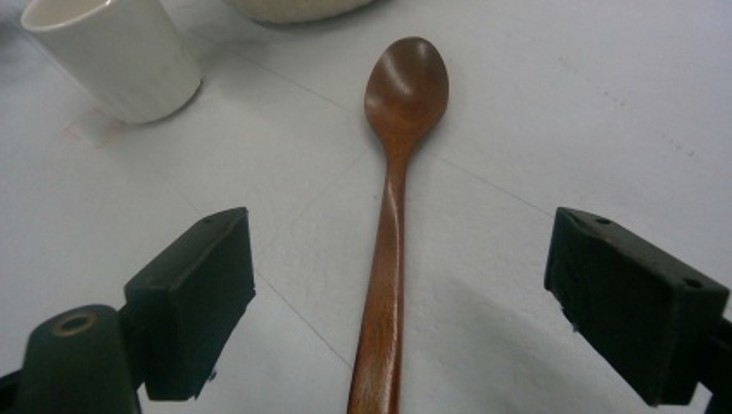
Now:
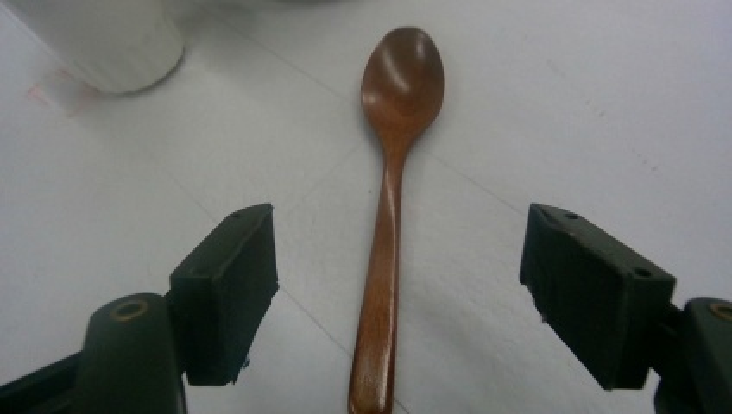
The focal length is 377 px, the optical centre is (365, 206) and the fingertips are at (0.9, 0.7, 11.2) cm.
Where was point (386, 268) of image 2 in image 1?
[389, 271]
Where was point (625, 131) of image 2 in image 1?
[652, 119]
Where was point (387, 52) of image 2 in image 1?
[390, 61]
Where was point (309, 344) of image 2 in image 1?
[309, 356]
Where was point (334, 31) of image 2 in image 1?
[340, 52]
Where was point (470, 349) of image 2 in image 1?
[487, 359]
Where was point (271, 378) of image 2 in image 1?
[267, 394]
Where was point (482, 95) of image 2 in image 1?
[490, 96]
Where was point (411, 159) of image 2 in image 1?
[416, 161]
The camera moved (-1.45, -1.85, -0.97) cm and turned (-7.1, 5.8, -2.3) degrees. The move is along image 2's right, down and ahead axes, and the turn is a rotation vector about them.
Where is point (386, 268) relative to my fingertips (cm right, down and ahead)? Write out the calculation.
Match in image 1: (389, 271)
Lens distortion: small
Without the rotation = (389, 271) rotated by (7.1, -5.8, 2.3) degrees = (349, 224)
Parallax in y = 224 − 268 = -44 px
Pixels from centre = 224 − 206 = 18 px
Depth = (focal length × move down − pixels from centre × move ahead) ÷ parallax = (377 × (-1.85) − 18 × (-0.97)) ÷ (-44) = (-697.45 − (-17.46)) ÷ (-44) = -679.99 ÷ (-44) = 15.5 cm
Right of the camera = (x − centre x) × depth ÷ focal length = (386 − 365) × 15.5 ÷ 377 = 0.9 cm
Down from the camera = (y − centre y) × depth ÷ focal length = (268 − 206) × 15.5 ÷ 377 = 2.5 cm
Offset = (right, down, depth) − fingertips = (0.9, 2.5, 15.5) − (0.9, 0.7, 11.2) = (0.0, 1.8, 4.3) cm
Between the fingers? no
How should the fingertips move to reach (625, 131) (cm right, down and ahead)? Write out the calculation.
Match in image 1: (652, 119)
Lens distortion: small
Without the rotation = (652, 119) rotated by (7.1, -5.8, 2.3) degrees = (608, 87)
Parallax in y = 87 − 131 = -44 px
Pixels from centre = 87 − 206 = -119 px
Depth = (focal length × move down − pixels from centre × move ahead) ÷ parallax = (377 × (-1.85) − (-119) × (-0.97)) ÷ (-44) = (-697.45 − 115.43) ÷ (-44) = -812.88 ÷ (-44) = 18.5 cm
Right of the camera = (x − centre x) × depth ÷ focal length = (625 − 365) × 18.5 ÷ 377 = 12.8 cm
Down from the camera = (y − centre y) × depth ÷ focal length = (131 − 206) × 18.5 ÷ 377 = -3.7 cm
Offset = (right, down, depth) − fingertips = (12.8, -3.7, 18.5) − (0.9, 0.7, 11.2) = (11.9, -4.4, 7.3) cm
Between the fingers? no
